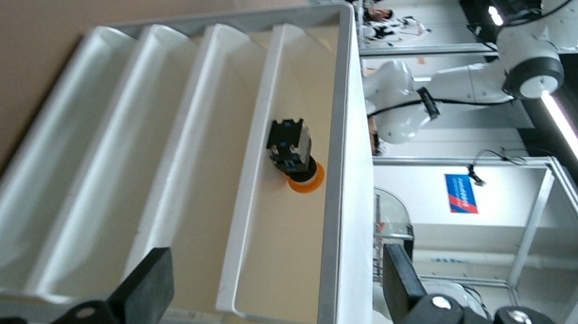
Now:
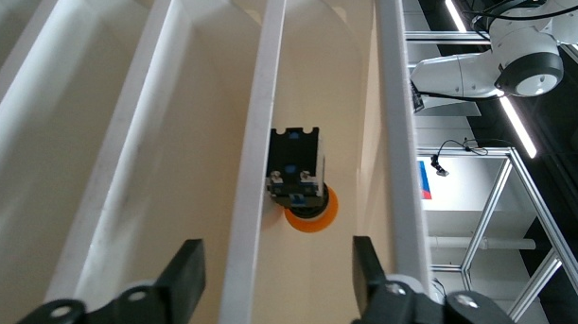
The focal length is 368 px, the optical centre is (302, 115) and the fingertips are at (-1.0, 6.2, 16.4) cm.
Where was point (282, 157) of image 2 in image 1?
[278, 136]
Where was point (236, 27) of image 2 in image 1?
[254, 55]
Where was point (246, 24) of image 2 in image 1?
[261, 52]
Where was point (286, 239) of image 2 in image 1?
[287, 197]
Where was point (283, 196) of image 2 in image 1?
[280, 162]
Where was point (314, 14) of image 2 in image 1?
[306, 45]
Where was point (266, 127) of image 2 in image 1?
[264, 116]
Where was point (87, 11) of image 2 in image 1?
[161, 49]
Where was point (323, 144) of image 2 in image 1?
[308, 130]
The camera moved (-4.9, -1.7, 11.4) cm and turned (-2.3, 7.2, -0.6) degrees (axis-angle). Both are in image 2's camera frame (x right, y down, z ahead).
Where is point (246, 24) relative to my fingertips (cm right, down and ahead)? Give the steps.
Same point in image 1: (261, 52)
Lens distortion: small
With the camera's turn undone = (261, 52) rotated by (2.3, -7.2, 0.6) degrees = (214, 34)
Parallax in x = 214 - 246 = -32 px
Pixels from centre = 214 - 302 = -88 px
Depth = (focal length × move right - pixels from centre × move ahead) / parallax = (368 × (-4.9) - (-88) × 11.4) / (-32) = (-1803.2 - (-1003.2)) / (-32) = -800 / (-32) = 25.0 cm
Right of the camera = (x - centre x) × depth / focal length = (246 - 302) × 25.0 / 368 = -3.8 cm
Down from the camera = (y - centre y) × depth / focal length = (24 - 115) × 25.0 / 368 = -6.2 cm
From the fingertips = (right, down, depth) - fingertips = (-3.8, -6.2, 25.0) - (-1.0, 6.2, 16.4) = (-2.8, -12.4, 8.6) cm
Is that point where the fingertips would close? no
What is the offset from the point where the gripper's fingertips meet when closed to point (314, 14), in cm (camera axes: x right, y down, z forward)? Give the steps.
Same point in image 1: (306, 45)
Lens distortion: small
With the camera's turn undone = (306, 45) rotated by (2.3, -7.2, 0.6) degrees = (260, 29)
Parallax in x = 260 - 314 = -54 px
Pixels from centre = 260 - 302 = -42 px
Depth = (focal length × move right - pixels from centre × move ahead) / parallax = (368 × (-4.9) - (-42) × 11.4) / (-54) = (-1803.2 - (-478.8)) / (-54) = -1324.4 / (-54) = 24.5 cm
Right of the camera = (x - centre x) × depth / focal length = (314 - 302) × 24.5 / 368 = 0.8 cm
Down from the camera = (y - centre y) × depth / focal length = (14 - 115) × 24.5 / 368 = -6.7 cm
From the fingertips = (right, down, depth) - fingertips = (0.8, -6.7, 24.5) - (-1.0, 6.2, 16.4) = (1.8, -12.9, 8.1) cm
Is that point where the fingertips would close? no
